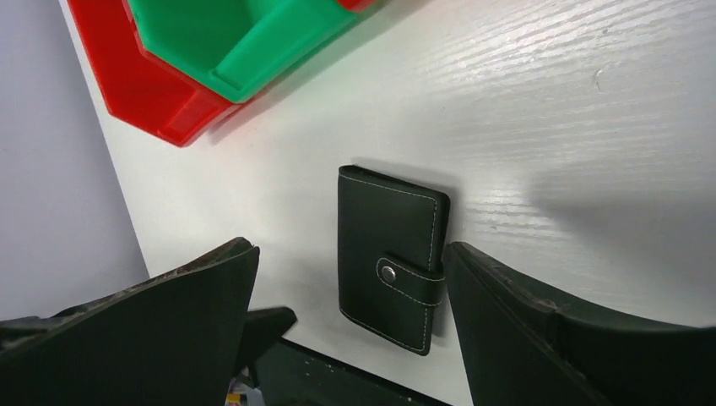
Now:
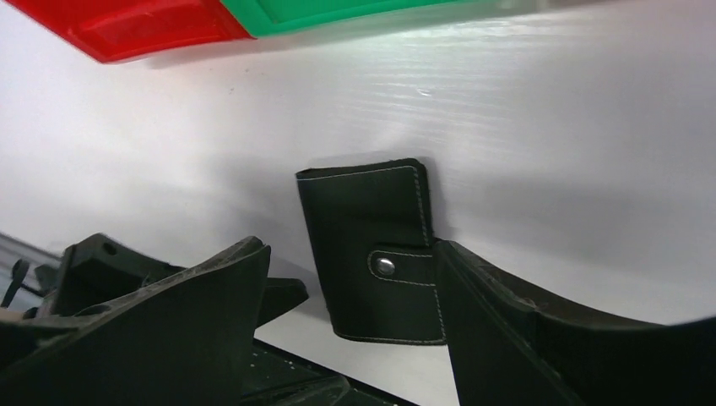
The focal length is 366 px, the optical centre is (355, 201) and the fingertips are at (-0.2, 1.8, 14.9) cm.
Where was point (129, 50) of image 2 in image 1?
[188, 133]
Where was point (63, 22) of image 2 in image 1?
[154, 126]
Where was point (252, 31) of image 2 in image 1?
[232, 99]
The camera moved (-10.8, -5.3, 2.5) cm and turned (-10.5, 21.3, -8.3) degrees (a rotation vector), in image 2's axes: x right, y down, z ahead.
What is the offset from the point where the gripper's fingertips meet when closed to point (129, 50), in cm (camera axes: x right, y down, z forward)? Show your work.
Same point in image 1: (188, 133)
Lens distortion: small
Without the rotation = (188, 133) rotated by (10.5, -21.3, 8.3) degrees = (-20, -20)
Disparity in x = -20 - 129 = -149 px
Pixels from centre = -20 - 355 = -375 px
Depth = (focal length * move right - pixels from centre * move ahead) / disparity = (366 * (-10.8) - (-375) * 2.5) / (-149) = (-3952.8 - (-937.5)) / (-149) = -3015.3 / (-149) = 20.2 cm
Right of the camera ≈ -12.6 cm
Down from the camera ≈ -8.5 cm
Offset = (right, down, depth) - fingertips = (-12.6, -8.5, 20.2) - (-0.2, 1.8, 14.9) = (-12.4, -10.3, 5.3) cm
Between the fingers? no
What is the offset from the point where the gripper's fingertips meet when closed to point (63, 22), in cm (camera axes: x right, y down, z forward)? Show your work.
Same point in image 1: (154, 126)
Lens distortion: small
Without the rotation = (154, 126) rotated by (10.5, -21.3, 8.3) degrees = (-85, -48)
Disparity in x = -85 - 63 = -148 px
Pixels from centre = -85 - 355 = -440 px
Depth = (focal length * move right - pixels from centre * move ahead) / disparity = (366 * (-10.8) - (-440) * 2.5) / (-148) = (-3952.8 - (-1100)) / (-148) = -2852.8 / (-148) = 19.3 cm
Right of the camera ≈ -15.6 cm
Down from the camera ≈ -9.6 cm
Offset = (right, down, depth) - fingertips = (-15.6, -9.6, 19.3) - (-0.2, 1.8, 14.9) = (-15.4, -11.4, 4.4) cm
Between the fingers? no
